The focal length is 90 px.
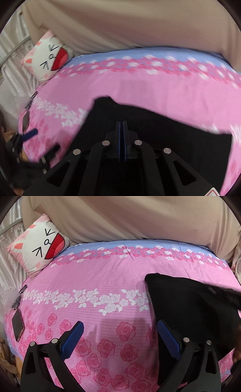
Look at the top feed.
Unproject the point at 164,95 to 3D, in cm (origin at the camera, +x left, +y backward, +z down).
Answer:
(-10.7, -21.3, -1.5)

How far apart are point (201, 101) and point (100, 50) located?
1.807 feet

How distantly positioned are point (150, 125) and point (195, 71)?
0.26 m

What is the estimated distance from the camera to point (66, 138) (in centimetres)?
20.0

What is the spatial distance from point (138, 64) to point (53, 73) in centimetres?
61.1

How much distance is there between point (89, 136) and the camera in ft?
0.57

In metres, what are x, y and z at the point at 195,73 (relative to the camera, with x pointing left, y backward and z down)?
(-0.247, -0.229, -0.094)

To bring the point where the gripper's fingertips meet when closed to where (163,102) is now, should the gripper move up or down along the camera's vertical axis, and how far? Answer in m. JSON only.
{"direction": "up", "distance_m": 0.035}

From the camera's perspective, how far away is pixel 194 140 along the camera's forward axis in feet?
0.38

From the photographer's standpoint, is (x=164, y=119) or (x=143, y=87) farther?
(x=143, y=87)

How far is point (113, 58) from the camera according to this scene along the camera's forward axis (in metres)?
0.41

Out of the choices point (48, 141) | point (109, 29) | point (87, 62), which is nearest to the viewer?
point (48, 141)

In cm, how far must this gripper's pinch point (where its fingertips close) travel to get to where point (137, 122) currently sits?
5.2

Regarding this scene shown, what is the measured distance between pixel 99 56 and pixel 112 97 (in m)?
0.36

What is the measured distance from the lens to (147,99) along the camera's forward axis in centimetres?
21.8

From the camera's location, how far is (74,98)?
296mm

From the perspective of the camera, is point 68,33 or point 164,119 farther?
point 68,33

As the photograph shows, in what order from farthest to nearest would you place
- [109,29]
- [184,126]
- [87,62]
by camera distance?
[87,62], [109,29], [184,126]

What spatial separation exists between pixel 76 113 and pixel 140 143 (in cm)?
22.7

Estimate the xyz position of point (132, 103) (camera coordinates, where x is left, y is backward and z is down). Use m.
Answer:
(-0.027, -0.222, 0.005)

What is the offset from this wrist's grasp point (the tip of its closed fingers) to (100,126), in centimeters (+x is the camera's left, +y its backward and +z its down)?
(4.4, -5.5, 1.4)

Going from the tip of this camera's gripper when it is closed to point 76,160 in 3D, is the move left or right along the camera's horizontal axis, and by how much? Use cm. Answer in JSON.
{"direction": "left", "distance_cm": 3.3}

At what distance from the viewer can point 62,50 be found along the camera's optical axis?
50.7cm

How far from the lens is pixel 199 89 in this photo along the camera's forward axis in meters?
0.19

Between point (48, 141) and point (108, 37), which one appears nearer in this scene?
point (48, 141)

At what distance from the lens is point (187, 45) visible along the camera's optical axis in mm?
286

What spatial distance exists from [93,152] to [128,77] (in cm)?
25.7
